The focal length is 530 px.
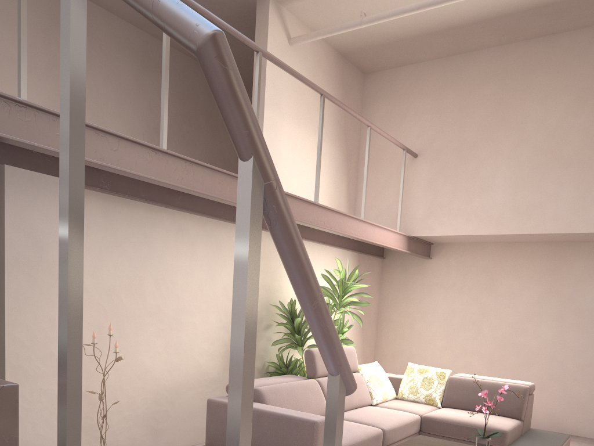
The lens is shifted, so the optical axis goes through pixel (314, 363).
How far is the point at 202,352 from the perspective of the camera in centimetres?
473

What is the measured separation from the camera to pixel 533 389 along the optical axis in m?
5.18

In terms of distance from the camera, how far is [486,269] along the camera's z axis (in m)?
6.63

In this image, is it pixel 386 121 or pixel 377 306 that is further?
pixel 377 306

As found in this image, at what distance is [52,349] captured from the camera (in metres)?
3.38

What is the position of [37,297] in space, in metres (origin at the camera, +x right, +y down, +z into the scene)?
(-1.72, -0.41, 3.27)

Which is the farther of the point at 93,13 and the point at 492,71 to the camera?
the point at 492,71

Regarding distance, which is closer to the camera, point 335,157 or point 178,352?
point 178,352

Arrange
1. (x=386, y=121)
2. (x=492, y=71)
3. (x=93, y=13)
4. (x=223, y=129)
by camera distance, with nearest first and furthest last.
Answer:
(x=93, y=13)
(x=492, y=71)
(x=386, y=121)
(x=223, y=129)

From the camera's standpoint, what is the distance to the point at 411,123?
20.8 ft

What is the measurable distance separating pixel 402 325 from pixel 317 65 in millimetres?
3363

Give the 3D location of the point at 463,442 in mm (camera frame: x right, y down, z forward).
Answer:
(1325, 706, 4696)

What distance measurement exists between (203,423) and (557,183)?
4366 mm

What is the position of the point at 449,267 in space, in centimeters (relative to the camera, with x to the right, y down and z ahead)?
(176, -126, 689)

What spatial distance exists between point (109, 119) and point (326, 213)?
2.77 metres

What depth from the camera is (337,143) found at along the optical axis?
6332 millimetres

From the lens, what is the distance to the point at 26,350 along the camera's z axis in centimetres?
324

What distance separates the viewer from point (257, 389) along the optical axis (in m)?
3.92

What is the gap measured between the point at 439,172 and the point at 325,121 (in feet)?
4.79

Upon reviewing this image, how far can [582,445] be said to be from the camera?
18.8 ft

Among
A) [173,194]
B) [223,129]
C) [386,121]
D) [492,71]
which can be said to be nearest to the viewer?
[173,194]

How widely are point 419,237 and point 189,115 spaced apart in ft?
10.6

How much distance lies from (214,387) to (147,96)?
3628 millimetres
